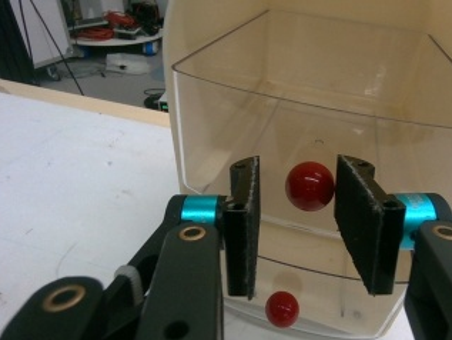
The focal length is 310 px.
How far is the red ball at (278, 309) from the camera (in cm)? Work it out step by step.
Physical size ≈ 1.6 cm
Endpoints: (265, 309), (298, 309)
Size in the image = 298 − 265 = 33 px
Distance from the camera = focal length × physical size / size in the image = 310 × 1.6 / 33 = 15.0 cm
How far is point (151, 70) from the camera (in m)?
2.309
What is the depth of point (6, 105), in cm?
41.6
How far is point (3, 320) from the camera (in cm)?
19.1
